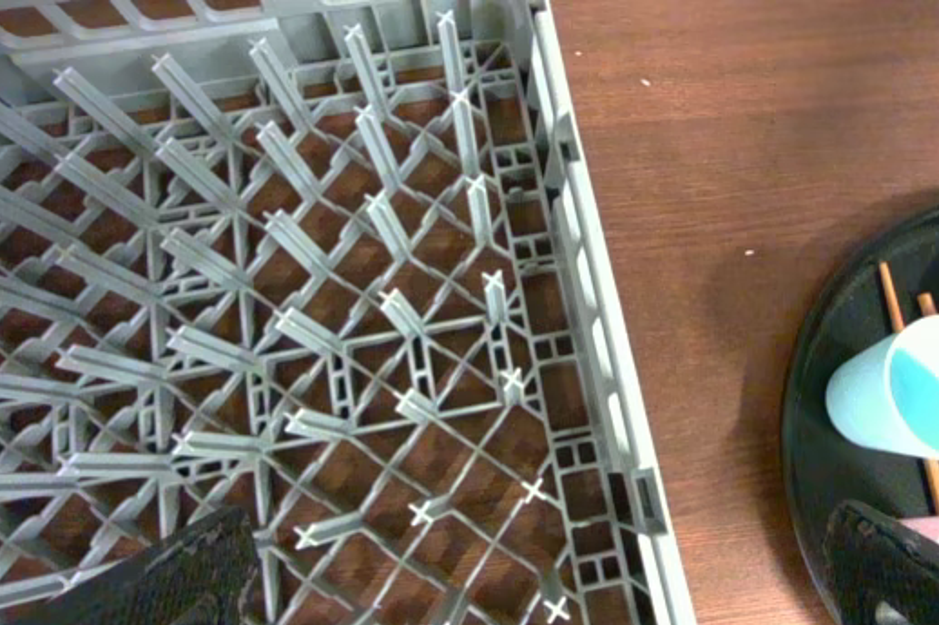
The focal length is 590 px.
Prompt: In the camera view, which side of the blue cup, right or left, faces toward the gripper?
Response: left

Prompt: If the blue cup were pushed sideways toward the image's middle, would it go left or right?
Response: left

